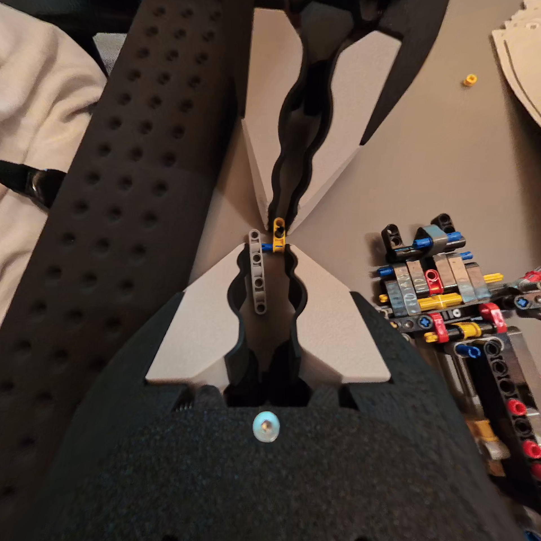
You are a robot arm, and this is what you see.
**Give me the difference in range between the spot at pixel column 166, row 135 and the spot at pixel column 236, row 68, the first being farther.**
46 millimeters

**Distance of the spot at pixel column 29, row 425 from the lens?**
117 millimeters

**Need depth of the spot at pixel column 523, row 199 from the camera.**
156 millimeters

